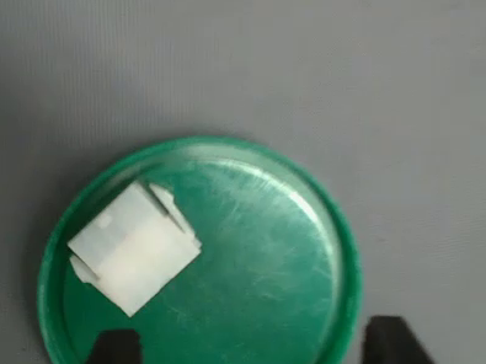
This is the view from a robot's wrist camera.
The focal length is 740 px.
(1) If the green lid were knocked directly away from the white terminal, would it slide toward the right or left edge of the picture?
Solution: right
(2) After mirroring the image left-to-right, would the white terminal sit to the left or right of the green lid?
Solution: right
